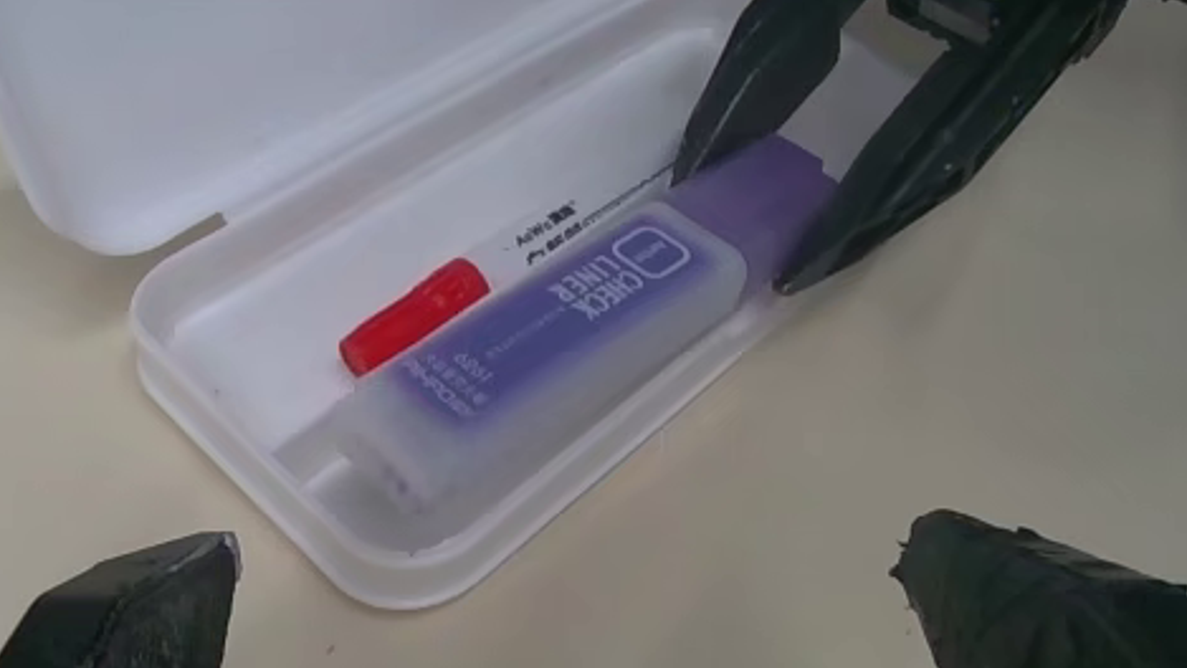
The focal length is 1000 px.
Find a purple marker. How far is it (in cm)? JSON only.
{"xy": [466, 411], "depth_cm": 18.0}
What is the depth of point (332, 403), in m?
0.215
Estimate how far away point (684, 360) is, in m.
0.213
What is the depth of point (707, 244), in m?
0.204
